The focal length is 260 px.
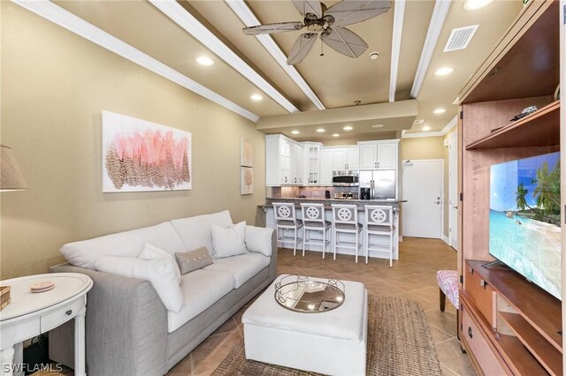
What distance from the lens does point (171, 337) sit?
5.90 ft

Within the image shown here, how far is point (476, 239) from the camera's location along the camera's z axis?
6.61 ft

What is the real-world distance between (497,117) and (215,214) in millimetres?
3114

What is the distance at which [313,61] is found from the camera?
3.31 m

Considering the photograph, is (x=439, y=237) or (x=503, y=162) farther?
(x=439, y=237)

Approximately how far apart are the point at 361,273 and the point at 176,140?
3236 millimetres

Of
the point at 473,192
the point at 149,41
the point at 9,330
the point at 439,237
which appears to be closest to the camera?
the point at 9,330

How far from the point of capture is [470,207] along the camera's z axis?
79.8 inches

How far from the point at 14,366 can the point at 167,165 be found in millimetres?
1994

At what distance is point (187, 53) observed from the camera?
262cm

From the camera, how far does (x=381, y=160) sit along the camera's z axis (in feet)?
20.3

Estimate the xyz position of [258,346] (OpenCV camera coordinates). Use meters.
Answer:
(-0.18, 1.15, 1.87)

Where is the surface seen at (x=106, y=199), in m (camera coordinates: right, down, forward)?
(-1.63, 0.11, 2.38)

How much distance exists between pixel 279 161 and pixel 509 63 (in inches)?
170

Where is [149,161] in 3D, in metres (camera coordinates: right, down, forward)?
(-1.44, -0.28, 2.79)

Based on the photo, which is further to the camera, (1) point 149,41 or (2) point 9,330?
(1) point 149,41

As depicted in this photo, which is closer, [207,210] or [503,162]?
[503,162]

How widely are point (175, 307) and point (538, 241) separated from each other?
7.18 feet

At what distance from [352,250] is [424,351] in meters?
3.00

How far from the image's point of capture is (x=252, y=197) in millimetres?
5027

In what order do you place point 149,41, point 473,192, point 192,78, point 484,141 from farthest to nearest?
point 192,78 → point 149,41 → point 473,192 → point 484,141

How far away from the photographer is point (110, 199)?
7.91 ft

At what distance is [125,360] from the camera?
1577 millimetres
